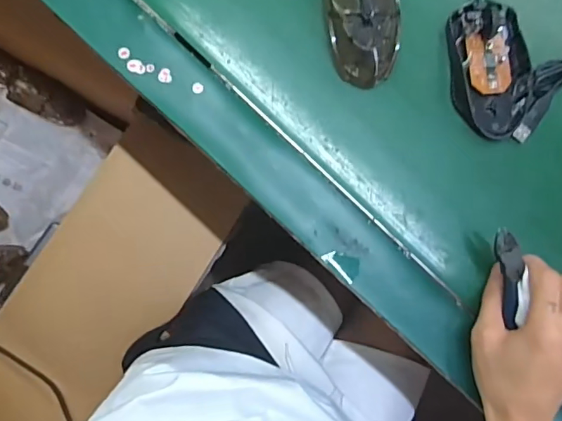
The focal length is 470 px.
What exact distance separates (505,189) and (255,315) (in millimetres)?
322

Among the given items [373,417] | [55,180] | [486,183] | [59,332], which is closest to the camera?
[486,183]

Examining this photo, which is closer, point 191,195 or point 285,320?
point 285,320

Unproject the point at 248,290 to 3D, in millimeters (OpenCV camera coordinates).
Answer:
(-39, 104, 620)

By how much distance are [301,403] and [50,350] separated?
0.319 metres

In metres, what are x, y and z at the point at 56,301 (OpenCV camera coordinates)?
(-0.268, 0.113, 0.618)

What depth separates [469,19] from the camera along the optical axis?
388 millimetres

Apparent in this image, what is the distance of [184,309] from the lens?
2.091 feet

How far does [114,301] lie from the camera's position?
2.063 feet

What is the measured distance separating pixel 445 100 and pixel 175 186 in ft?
1.244

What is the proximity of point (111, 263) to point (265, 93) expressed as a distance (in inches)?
13.48

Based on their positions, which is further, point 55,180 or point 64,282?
point 55,180

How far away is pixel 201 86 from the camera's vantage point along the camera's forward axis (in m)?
0.392

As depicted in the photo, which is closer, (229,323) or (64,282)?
(229,323)

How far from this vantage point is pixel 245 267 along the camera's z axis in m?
0.668

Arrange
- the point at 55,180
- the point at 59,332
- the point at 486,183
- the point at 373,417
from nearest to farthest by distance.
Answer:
1. the point at 486,183
2. the point at 373,417
3. the point at 59,332
4. the point at 55,180

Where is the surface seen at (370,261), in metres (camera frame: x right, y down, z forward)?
(0.074, 0.042, 0.378)

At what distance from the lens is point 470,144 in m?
0.386

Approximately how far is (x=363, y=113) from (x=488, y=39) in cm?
11.9

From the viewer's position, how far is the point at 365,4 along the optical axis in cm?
36.8

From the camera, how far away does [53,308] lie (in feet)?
2.022

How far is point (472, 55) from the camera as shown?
0.388 meters

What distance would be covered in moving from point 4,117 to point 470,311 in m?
0.764
